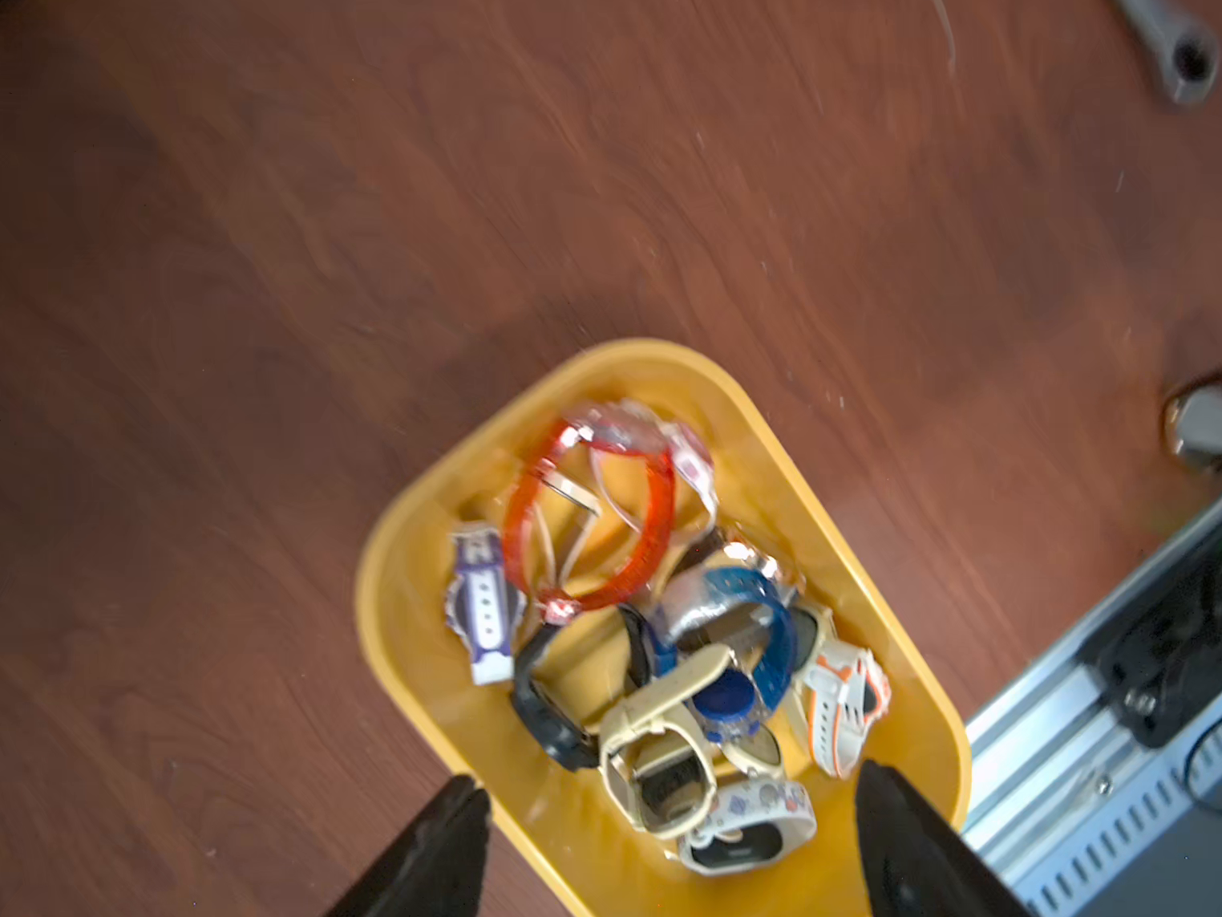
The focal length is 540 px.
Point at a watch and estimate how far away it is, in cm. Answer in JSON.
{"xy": [654, 750], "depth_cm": 24.2}
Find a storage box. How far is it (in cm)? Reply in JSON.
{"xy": [638, 900], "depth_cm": 24.2}
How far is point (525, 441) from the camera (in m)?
0.22
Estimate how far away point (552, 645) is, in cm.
26.0
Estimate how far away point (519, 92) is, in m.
0.25
